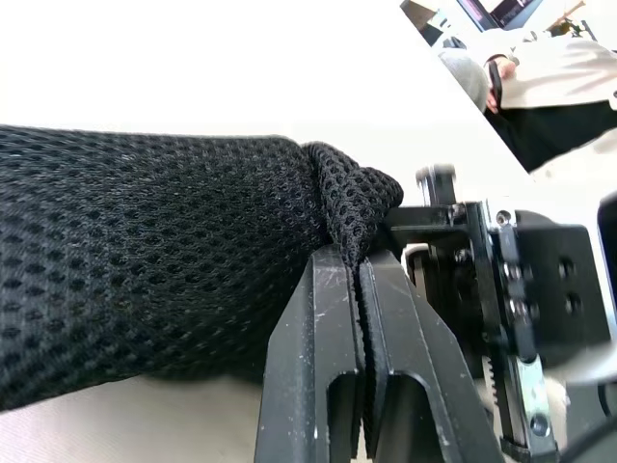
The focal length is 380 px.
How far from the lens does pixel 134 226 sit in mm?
85

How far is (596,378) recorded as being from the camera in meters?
0.119

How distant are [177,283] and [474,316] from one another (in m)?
0.084

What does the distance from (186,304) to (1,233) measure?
40 mm

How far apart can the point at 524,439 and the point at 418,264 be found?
0.210ft

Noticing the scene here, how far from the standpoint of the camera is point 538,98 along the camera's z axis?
2.768 feet

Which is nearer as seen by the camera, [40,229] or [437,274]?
[40,229]

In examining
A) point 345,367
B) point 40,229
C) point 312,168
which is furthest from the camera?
point 312,168

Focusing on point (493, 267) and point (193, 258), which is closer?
point (193, 258)

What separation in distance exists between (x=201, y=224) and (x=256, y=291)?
2.1 centimetres

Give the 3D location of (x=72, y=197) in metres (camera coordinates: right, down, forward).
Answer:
(-0.053, -0.008, 0.085)

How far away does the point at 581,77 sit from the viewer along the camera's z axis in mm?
838

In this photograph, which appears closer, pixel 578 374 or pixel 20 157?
pixel 20 157

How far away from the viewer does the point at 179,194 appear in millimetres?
95

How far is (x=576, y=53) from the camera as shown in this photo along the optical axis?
33.64 inches

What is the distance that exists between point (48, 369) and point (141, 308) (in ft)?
0.062

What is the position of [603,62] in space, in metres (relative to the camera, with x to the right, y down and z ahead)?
(0.655, -0.383, 0.844)

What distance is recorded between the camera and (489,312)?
0.118 metres

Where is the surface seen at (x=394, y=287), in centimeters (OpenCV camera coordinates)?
(1.5, 1.0, 6.9)

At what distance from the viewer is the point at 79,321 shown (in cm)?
7.1

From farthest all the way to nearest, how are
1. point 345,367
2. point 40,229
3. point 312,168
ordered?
point 312,168 → point 40,229 → point 345,367

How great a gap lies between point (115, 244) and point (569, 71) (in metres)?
1.049

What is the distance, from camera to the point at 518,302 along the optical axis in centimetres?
11.5
